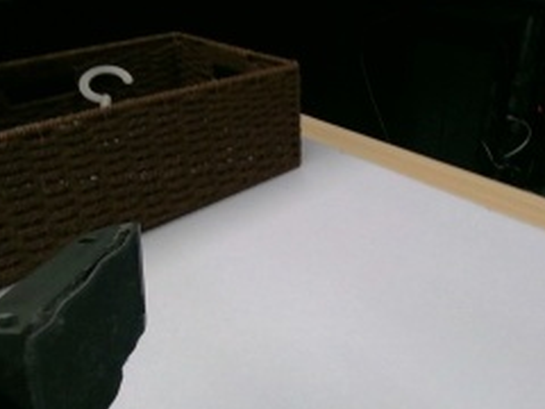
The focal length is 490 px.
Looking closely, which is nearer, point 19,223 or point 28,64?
point 19,223

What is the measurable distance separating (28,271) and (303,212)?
0.248 m

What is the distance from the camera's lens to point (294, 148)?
559 millimetres

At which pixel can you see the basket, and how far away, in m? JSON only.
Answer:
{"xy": [101, 185], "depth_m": 0.428}

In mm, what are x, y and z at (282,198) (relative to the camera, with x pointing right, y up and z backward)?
(11, 6, -512)

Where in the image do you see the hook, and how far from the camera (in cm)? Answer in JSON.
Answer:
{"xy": [101, 82], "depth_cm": 64.4}

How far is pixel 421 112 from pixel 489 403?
56.70 inches

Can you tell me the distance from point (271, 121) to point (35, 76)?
0.953 feet

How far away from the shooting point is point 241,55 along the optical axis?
589 mm

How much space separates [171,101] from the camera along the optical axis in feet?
1.451

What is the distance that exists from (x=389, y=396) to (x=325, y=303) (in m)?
0.093

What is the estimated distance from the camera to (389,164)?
0.605 metres

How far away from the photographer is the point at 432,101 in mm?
1567

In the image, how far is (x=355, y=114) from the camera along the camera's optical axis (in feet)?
5.243

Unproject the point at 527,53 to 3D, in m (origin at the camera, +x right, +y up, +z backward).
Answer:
(0.870, 0.514, -1.631)

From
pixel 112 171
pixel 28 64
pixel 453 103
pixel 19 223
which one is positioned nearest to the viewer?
pixel 19 223

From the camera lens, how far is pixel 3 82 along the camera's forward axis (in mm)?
573

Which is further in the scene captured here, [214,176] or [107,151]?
[214,176]

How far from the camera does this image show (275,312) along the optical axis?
36.7cm
